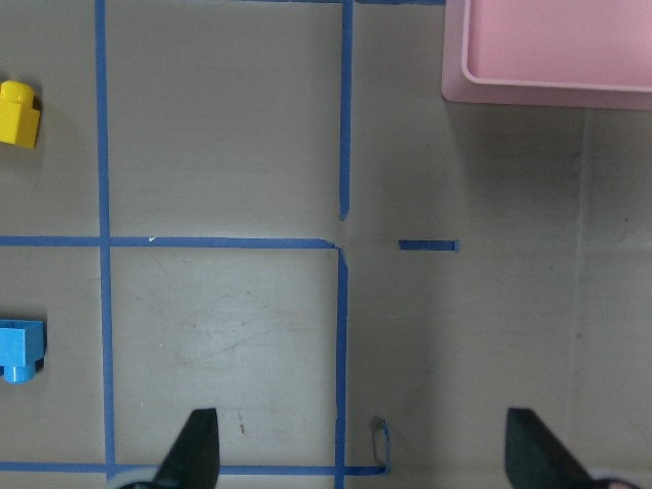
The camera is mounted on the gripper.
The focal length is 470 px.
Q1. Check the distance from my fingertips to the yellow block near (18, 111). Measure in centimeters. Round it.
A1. 45cm.

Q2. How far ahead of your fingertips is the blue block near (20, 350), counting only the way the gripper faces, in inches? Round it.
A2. 11in.

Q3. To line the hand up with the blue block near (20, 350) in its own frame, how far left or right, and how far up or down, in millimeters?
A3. 311mm to the left / 76mm down.

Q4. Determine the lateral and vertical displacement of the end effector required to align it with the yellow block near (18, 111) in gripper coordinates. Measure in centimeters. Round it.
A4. 30cm to the left / 15cm up.

